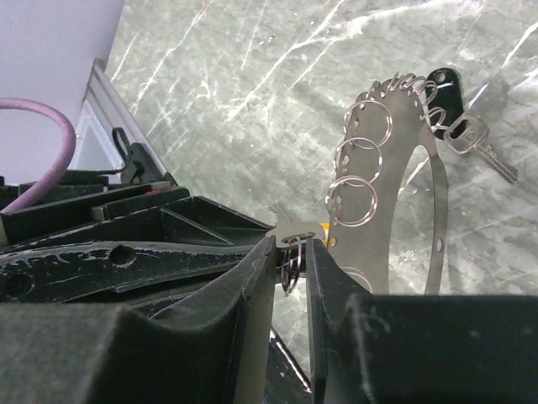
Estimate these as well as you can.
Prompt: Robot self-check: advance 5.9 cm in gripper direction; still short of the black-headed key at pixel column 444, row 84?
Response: Yes.

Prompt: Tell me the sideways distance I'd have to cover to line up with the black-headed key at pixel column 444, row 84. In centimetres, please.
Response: 9.5 to the right

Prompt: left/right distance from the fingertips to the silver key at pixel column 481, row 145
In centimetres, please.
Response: 11.7 to the right

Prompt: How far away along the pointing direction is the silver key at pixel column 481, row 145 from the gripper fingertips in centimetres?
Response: 9.4

